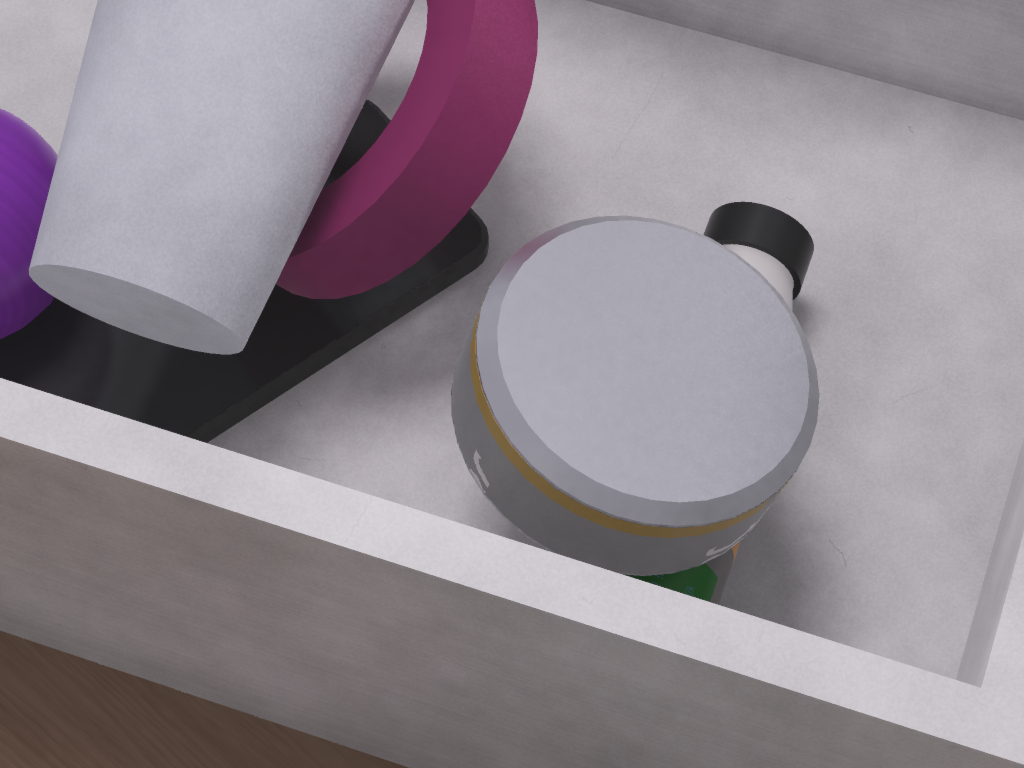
camera-to-can at (633, 395) distance: 56.1 centimeters
further back: the surface at (557, 129) or the surface at (362, 717): the surface at (557, 129)
measured depth of the surface at (980, 537): 63.7 centimeters
point-to-point distance the can at (633, 395)–the surface at (932, 666): 12.1 centimeters
depth to the surface at (932, 666): 61.8 centimeters
